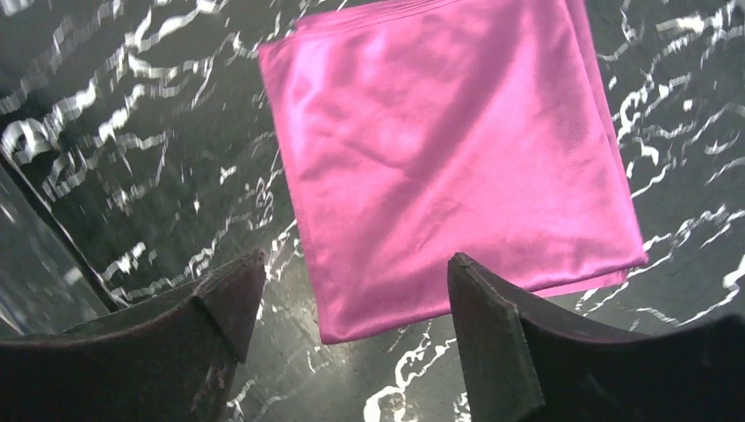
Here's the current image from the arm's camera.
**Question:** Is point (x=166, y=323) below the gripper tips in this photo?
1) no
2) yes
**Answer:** 2

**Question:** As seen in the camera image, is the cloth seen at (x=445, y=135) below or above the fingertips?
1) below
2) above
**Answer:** 2

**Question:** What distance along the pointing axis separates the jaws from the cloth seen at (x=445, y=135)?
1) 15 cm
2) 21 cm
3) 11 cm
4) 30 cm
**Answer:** 1

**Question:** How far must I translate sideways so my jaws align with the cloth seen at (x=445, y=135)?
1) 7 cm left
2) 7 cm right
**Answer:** 2

